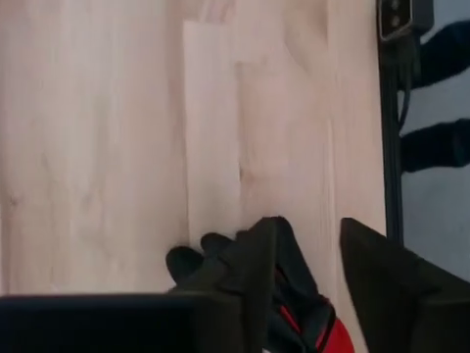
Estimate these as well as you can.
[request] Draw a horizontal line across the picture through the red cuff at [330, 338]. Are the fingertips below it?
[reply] no
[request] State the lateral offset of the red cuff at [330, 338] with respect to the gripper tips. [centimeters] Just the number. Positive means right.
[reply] 2.9
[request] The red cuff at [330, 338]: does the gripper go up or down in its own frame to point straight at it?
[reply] down
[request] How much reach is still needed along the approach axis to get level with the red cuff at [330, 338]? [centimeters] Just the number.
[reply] 9.5
